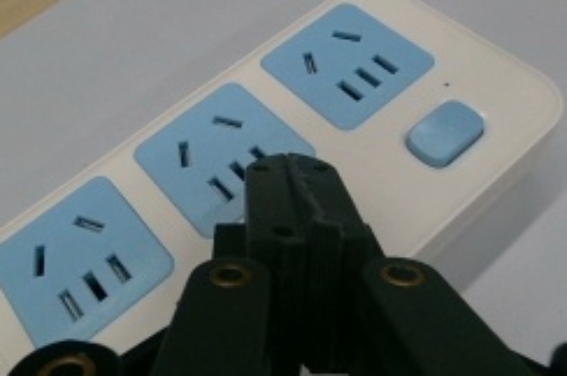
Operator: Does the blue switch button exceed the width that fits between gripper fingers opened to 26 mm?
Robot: no
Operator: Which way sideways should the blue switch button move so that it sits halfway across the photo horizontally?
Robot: left
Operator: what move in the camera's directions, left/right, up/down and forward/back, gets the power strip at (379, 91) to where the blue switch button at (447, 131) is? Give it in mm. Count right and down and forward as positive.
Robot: [+13, +11, -10]
